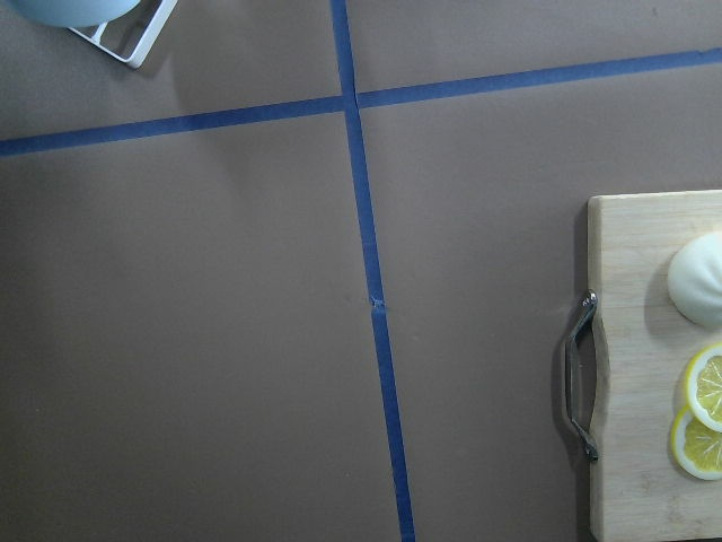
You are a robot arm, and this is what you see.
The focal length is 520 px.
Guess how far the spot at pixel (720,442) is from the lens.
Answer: Around 13.6 inches.
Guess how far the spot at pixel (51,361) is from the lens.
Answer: Around 13.9 inches.
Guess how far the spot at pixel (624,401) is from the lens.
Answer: Around 13.7 inches.
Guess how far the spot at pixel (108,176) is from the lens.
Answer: Around 13.5 inches.
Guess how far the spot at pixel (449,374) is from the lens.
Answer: Around 14.2 inches.
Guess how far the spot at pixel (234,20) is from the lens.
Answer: Around 13.2 inches.
